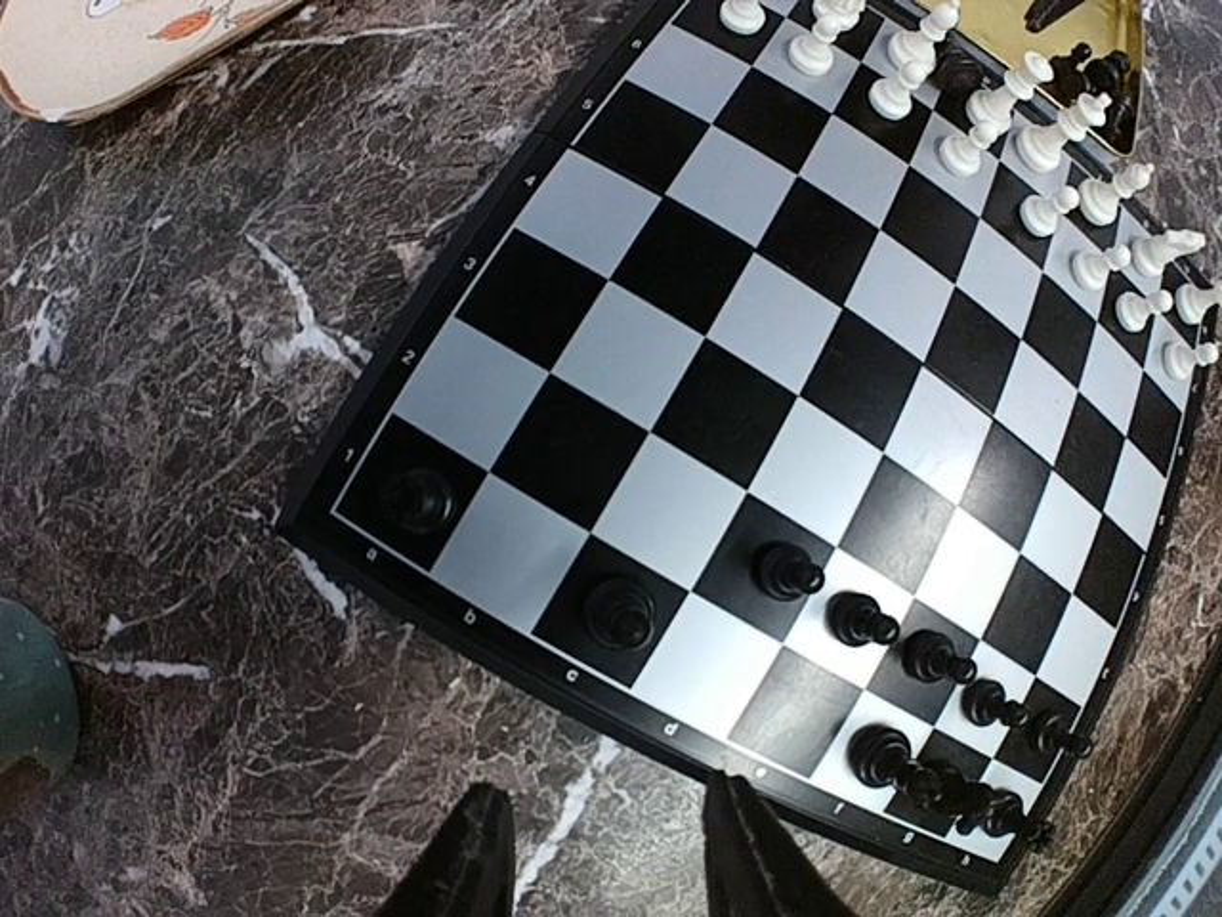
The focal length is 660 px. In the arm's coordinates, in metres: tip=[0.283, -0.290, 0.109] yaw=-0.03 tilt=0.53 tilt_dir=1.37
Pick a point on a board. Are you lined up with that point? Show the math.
Board: pixel (722, 325)
Going straight down, the gripper lands at: (579, 690)
Offset right in the image ≈ 0.041 m
Offset up in the image ≈ 0.100 m
Image right, in the arm's axes = (cos(yaw), sin(yaw)) = (cos(-0.03), sin(-0.03)) = (1.000, -0.030)
Image up, in the arm's axes = (-sin(yaw), cos(yaw)) = (0.030, 1.000)
Move = offset right · image right + offset up · image up = 0.041 · (1.000, -0.030) + 0.100 · (0.030, 1.000) = (0.044, 0.099) m
New position = tip + move = (0.283, -0.290) + (0.044, 0.099) = (0.327, -0.191) m
Distance to move = √(0.044² + 0.099²) = 0.108 m
Lined up (within 0.02 m)? 0.108 ≥ 0.02, so no
